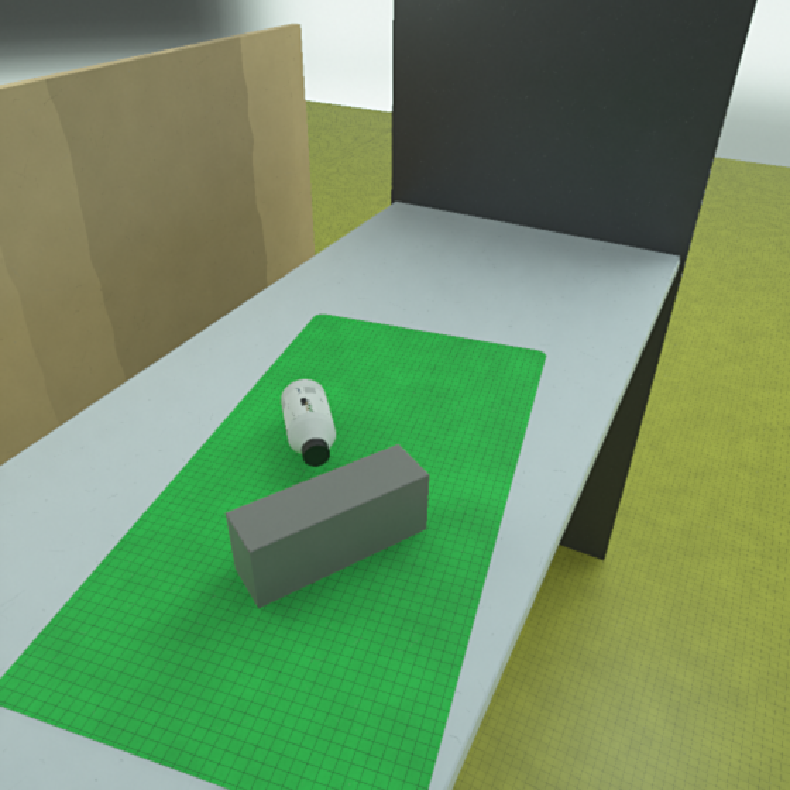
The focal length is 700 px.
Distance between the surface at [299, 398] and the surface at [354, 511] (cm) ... 20.9
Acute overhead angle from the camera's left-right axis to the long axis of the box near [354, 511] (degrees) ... 33
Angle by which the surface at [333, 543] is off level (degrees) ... 90
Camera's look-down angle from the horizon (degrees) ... 35
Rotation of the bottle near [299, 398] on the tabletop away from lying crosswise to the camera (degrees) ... 76
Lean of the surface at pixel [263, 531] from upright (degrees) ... 90
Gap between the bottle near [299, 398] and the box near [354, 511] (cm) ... 7.2
